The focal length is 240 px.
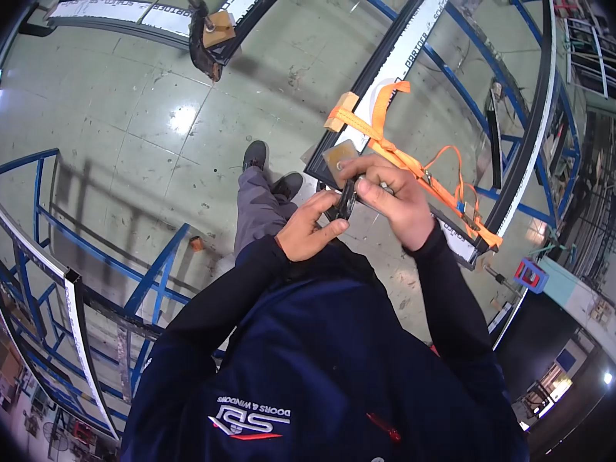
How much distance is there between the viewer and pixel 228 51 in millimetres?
344

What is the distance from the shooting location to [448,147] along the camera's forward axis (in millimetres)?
1370

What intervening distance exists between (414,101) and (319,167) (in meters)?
1.212

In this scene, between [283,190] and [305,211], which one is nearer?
[305,211]

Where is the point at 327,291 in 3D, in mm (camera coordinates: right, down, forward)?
(27, 85, 325)

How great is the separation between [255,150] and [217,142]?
0.732 feet

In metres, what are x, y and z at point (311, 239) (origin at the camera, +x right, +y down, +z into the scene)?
(0.005, 0.012, 0.361)

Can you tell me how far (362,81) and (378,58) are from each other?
6.3cm

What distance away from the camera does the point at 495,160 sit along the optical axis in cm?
120.0

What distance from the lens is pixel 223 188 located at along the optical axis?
1.223 meters

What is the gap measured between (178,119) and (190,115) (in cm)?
6.9

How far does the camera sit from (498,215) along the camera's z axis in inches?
23.13

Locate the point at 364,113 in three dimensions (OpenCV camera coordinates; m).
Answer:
(0.103, -0.218, 0.394)

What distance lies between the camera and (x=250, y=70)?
3.296 feet

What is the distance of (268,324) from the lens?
27.0cm

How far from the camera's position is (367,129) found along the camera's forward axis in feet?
1.342

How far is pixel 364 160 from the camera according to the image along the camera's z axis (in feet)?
0.907

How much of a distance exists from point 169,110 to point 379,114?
1141 millimetres

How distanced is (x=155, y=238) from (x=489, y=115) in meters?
2.312
